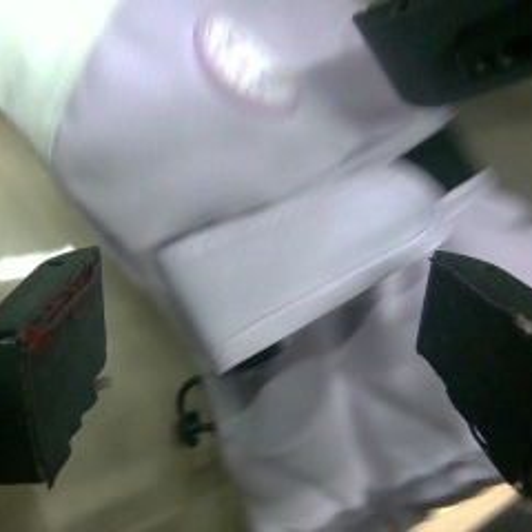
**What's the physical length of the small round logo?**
Around 2.4 cm.

